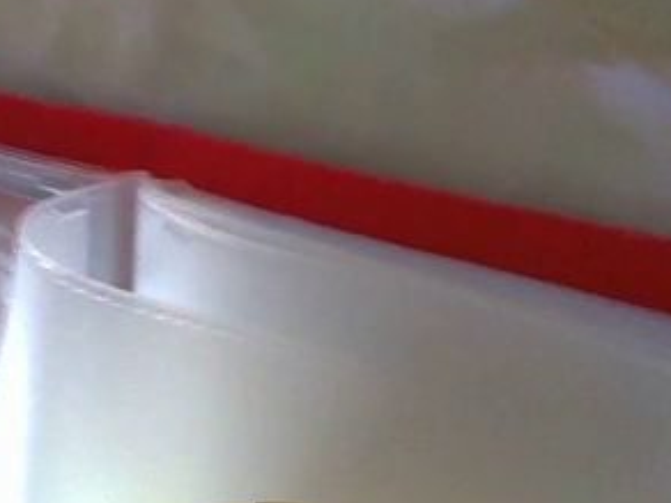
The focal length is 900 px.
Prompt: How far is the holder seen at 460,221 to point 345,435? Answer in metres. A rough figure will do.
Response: around 0.03 metres

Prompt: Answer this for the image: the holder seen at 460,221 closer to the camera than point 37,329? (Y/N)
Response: Y

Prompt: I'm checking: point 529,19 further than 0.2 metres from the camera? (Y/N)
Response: N

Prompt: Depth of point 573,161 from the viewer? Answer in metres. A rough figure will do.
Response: around 0.09 metres

